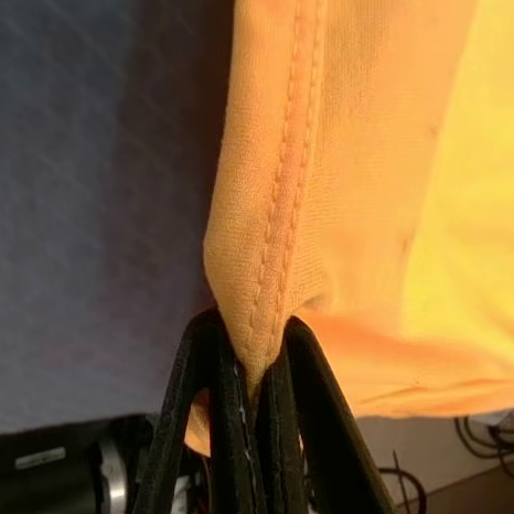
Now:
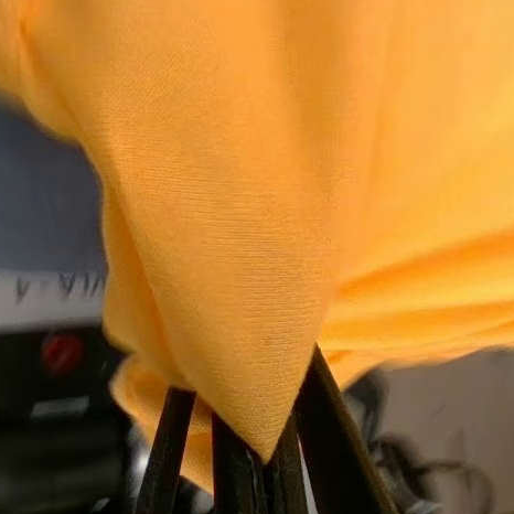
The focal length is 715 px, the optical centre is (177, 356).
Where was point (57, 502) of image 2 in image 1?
out of view
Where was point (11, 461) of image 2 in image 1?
out of view
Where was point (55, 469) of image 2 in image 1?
[35, 511]
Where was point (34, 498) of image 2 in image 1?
out of view
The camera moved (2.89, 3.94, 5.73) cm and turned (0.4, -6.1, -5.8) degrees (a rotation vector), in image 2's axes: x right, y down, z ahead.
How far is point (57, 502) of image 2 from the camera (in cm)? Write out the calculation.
In image 1: out of view, so can't triangulate
Estimated depth ≈ 61.2 cm
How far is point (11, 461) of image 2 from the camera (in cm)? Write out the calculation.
In image 1: out of view, so can't triangulate
Estimated depth ≈ 57.8 cm
